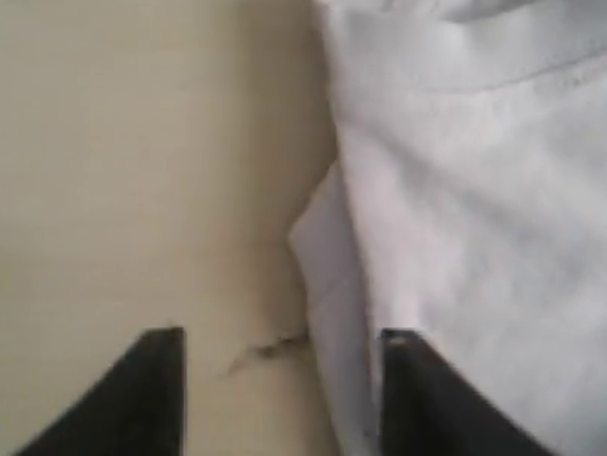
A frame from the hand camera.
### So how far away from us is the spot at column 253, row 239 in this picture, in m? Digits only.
0.174

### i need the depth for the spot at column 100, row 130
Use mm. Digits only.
167

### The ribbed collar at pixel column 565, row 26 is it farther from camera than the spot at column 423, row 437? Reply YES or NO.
YES.

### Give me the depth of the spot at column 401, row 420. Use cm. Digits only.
10.6

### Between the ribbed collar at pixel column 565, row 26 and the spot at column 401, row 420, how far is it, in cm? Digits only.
12.3

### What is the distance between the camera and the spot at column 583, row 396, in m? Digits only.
0.190

